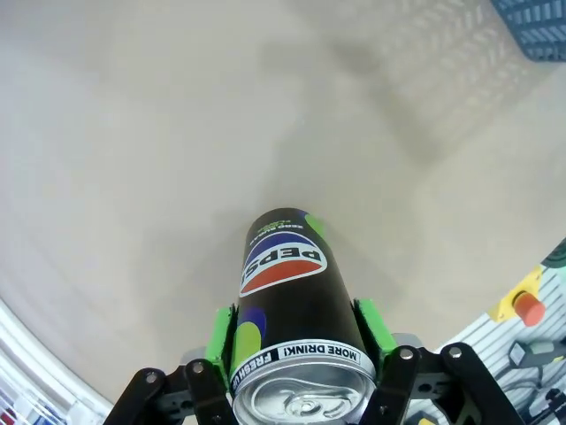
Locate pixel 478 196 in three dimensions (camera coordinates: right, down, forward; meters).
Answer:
(0.154, -0.026, 0.229)

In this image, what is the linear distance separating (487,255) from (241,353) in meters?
0.240

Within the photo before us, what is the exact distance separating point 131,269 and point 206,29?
0.201m

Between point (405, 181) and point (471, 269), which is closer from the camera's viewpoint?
point (405, 181)

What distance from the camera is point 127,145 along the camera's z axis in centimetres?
21.6

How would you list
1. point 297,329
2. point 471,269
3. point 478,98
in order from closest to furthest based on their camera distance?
1. point 297,329
2. point 478,98
3. point 471,269

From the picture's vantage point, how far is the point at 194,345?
279 mm

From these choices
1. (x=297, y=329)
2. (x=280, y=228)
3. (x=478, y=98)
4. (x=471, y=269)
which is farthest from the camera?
(x=471, y=269)

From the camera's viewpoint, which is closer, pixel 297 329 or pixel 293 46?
pixel 297 329

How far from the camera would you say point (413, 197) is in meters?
0.230

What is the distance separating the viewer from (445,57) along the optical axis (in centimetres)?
19.3

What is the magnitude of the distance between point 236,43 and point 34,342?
15.63 inches

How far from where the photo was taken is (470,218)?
0.773ft

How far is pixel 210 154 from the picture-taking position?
0.219m

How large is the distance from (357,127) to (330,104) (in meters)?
0.025

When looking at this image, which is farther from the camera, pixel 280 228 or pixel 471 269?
pixel 471 269

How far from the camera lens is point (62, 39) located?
0.182 m

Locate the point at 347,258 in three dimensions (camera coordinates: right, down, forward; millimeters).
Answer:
(45, 24, 247)

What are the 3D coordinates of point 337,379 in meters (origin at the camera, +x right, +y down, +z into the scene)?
(0.016, 0.050, 0.097)

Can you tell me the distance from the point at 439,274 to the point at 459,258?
2.2 cm

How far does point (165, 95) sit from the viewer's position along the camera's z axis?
0.204m

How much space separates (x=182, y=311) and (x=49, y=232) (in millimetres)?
150

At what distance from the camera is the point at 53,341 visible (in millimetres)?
287
